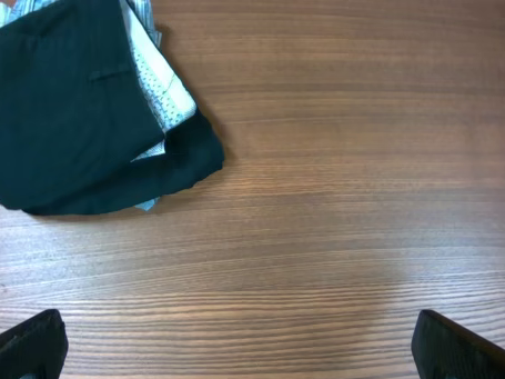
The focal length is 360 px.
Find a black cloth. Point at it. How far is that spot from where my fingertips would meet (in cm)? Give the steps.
Where the fingertips would meet: at (239, 328), depth: about 9.5 cm
Black cloth: at (36, 105), depth: about 36.1 cm
Ahead = object depth - fingertip depth = 36.1 - 9.5 = 26.6 cm
Right of the fingertips: about -20.8 cm
Down from the fingertips: about -13.1 cm
Distance = sqrt(ahead^2 + right^2 + down^2) = sqrt(26.6^2 + (-20.8)^2 + (-13.1)^2) = 36.2 cm
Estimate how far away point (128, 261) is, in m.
0.431
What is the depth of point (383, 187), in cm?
49.3
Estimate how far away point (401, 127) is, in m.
0.520
